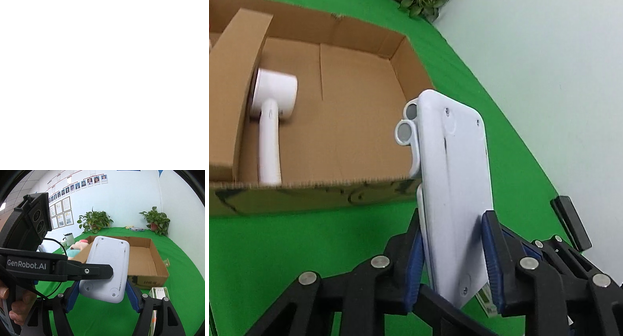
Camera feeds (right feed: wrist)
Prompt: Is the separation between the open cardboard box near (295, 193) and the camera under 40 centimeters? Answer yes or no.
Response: Yes.

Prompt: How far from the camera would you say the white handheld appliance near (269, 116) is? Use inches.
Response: About 9.2 inches.

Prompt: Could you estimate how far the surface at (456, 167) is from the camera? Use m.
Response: About 0.114 meters.

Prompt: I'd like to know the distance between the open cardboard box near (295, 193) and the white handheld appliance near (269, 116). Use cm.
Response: About 10.4 centimeters.

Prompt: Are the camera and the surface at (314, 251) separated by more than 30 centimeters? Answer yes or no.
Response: No.

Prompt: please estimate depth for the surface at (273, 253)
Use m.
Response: About 0.199 meters.

